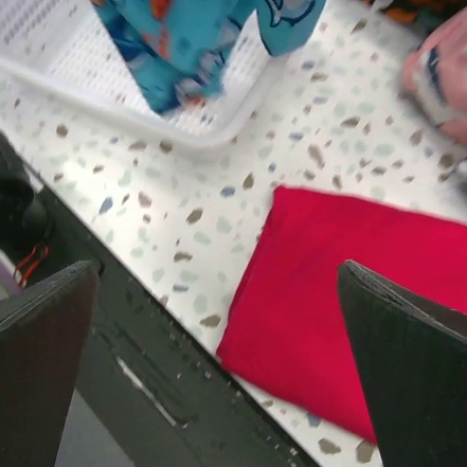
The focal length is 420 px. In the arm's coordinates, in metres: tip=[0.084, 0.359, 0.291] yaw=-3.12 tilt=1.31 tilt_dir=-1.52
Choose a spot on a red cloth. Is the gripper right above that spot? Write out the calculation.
Red cloth: pixel (286, 344)
Where the gripper would land: (246, 353)
Offset right in the image ≈ 0.035 m
Offset up in the image ≈ 0.007 m
Image right, in the arm's axes = (cos(yaw), sin(yaw)) = (cos(-3.12), sin(-3.12)) = (-1.000, -0.022)
Image up, in the arm's axes = (-sin(yaw), cos(yaw)) = (0.022, -1.000)
Move = offset right · image right + offset up · image up = 0.035 · (-1.000, -0.022) + 0.007 · (0.022, -1.000) = (-0.035, -0.008) m
New position = tip + move = (0.084, 0.359) + (-0.035, -0.008) = (0.049, 0.351) m
Length of the move = √((-0.035)² + (-0.008)²) = 0.036 m
Lined up (within 0.02 m)? 0.036 ≥ 0.02, so no
